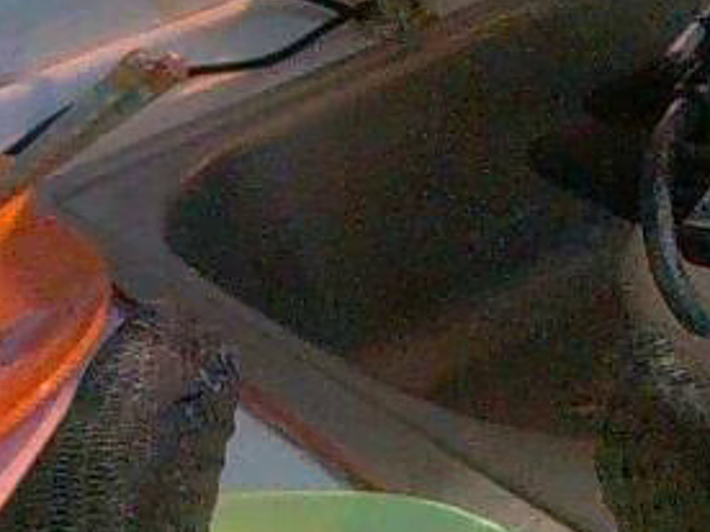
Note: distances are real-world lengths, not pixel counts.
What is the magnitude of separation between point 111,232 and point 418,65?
207 mm

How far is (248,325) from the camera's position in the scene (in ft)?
1.116

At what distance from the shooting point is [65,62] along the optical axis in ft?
1.815

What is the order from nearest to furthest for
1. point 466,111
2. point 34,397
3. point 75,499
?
point 75,499 < point 34,397 < point 466,111

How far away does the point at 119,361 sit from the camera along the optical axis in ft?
0.283

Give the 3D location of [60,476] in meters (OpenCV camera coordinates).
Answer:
(-0.021, 0.015, 0.071)

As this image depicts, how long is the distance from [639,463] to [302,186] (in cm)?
44.5

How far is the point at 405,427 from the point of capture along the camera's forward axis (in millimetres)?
276

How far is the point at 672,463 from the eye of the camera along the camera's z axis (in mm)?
83

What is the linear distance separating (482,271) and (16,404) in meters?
0.357

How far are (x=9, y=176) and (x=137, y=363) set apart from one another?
0.585ft

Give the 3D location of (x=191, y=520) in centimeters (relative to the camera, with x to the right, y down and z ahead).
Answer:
(-1.3, 1.9, 7.7)

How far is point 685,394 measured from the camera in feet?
0.284

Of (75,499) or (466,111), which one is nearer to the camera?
(75,499)

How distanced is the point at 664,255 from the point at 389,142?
0.344 meters

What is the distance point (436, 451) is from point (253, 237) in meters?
0.260

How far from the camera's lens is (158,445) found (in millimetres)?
77

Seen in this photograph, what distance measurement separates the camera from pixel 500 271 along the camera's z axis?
62.2 cm

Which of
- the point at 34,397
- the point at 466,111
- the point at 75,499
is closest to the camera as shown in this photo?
the point at 75,499

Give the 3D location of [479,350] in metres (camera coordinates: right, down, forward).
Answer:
(0.072, 0.050, 0.606)

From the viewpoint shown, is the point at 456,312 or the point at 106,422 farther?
the point at 456,312

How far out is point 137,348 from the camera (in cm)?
8.8
